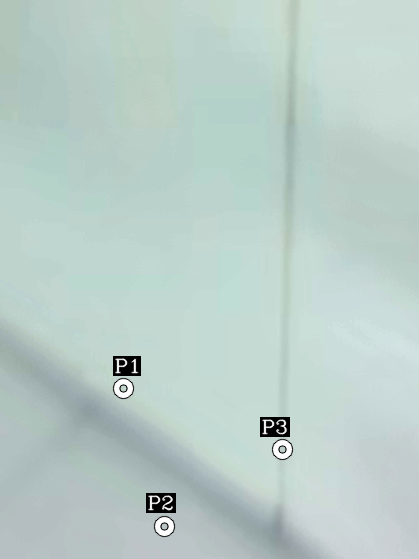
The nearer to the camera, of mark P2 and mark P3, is mark P3.
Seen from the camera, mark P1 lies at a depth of 89.8 centimeters.
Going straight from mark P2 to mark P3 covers 22.2 centimeters.
